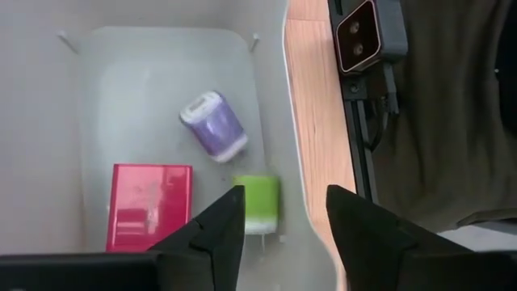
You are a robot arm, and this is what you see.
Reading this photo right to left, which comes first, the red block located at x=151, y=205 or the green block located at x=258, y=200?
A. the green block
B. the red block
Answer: A
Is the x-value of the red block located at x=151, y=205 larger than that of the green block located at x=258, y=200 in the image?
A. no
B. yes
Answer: A
